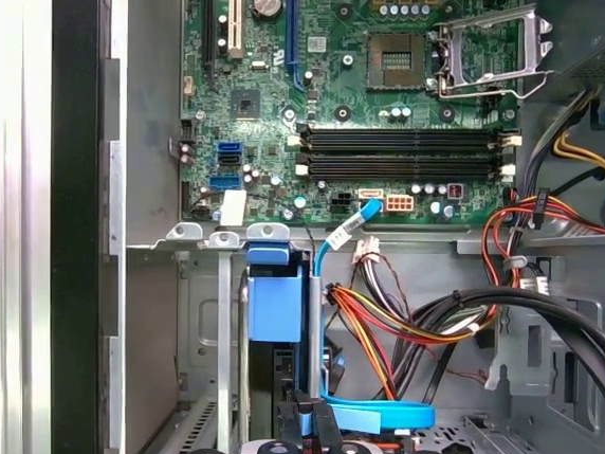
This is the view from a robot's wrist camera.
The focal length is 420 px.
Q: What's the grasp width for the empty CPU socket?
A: 4.1cm.
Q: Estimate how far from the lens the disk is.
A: 17.1cm.
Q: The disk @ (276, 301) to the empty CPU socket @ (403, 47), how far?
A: 23.7cm.
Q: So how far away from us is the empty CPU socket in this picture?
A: 30.4cm.
